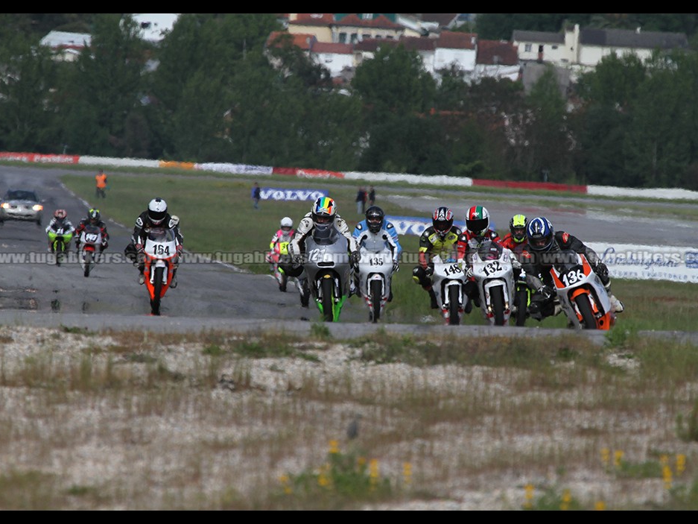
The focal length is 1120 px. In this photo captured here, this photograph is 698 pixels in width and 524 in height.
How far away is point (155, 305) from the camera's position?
17524mm

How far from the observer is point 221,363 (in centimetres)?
1261

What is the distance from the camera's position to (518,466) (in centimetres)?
929

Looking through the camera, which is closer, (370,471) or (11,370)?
(370,471)

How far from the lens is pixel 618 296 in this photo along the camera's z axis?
25.3m

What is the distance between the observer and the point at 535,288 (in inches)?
646

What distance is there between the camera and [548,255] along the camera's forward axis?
16338 mm

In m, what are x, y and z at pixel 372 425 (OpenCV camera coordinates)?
(0.22, 1.54, 10.58)

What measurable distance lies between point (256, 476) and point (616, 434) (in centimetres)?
352

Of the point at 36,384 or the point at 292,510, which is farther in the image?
the point at 36,384

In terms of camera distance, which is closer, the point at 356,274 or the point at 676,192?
the point at 356,274

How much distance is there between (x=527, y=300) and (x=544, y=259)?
73cm

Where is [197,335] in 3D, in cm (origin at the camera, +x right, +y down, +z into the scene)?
(-187, 91, 1392)

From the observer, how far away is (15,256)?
2922 cm

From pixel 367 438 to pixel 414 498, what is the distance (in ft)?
5.27

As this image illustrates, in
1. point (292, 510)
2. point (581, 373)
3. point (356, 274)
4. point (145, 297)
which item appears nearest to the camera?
point (292, 510)

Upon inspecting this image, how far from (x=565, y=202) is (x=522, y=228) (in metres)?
51.7

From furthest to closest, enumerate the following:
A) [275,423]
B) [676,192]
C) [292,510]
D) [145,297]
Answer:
1. [676,192]
2. [145,297]
3. [275,423]
4. [292,510]

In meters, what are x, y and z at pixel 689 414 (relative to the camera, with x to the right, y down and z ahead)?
(3.31, 1.48, 10.88)

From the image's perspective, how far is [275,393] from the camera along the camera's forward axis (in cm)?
1172

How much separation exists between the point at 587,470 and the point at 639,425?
167cm

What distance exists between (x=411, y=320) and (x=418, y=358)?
7.01 m

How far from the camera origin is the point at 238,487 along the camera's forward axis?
8679 mm
